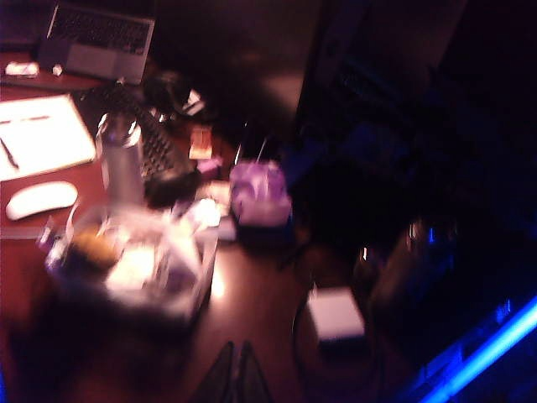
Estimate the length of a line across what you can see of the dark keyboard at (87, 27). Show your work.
Physical size ~ 28.1 cm
Edges: (54, 21), (146, 38)
Apparent size = sqrt((146 - 54)**2 + (38 - 21)**2) = 94 px
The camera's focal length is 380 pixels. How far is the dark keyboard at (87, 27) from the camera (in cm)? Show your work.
Distance from the camera = focal length * physical size / apparent size = 380 * 28.1 / 94 = 113.6 cm
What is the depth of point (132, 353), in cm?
55.0
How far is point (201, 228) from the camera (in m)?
0.75
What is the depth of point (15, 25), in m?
1.23
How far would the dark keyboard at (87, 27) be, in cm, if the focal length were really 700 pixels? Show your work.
Distance from the camera = focal length * physical size / apparent size = 700 * 28.1 / 94 = 209.3 cm
